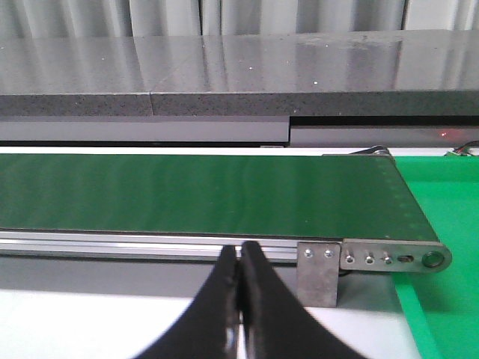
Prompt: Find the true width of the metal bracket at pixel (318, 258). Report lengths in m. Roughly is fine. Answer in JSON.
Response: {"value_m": 0.03}

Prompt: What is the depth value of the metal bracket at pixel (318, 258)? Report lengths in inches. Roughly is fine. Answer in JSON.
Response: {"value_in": 12}

